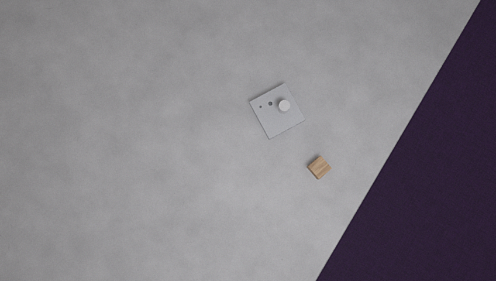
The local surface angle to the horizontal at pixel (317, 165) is 0 deg.
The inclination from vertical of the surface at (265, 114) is 90 deg.
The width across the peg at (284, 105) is 2 centimeters.
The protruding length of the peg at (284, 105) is 4 centimeters.
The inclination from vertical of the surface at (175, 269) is 90 deg.
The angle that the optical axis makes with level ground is 85 deg.
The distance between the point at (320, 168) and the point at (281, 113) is 12 centimeters.
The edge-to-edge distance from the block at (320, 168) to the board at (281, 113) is 7 centimeters.
